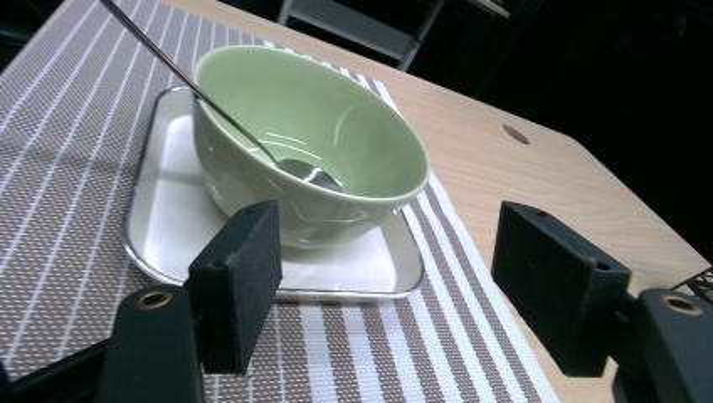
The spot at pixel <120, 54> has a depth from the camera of 26.0 cm.
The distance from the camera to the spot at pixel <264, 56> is 20.4 cm.
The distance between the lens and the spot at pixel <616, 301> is 6.8 cm.
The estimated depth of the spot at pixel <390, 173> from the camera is 21.3 cm.
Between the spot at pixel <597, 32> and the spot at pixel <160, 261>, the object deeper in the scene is the spot at pixel <597, 32>.
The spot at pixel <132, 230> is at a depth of 15.0 cm.
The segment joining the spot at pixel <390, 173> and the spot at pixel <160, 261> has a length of 12.7 cm.
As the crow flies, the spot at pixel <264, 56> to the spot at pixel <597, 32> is 167.1 cm.
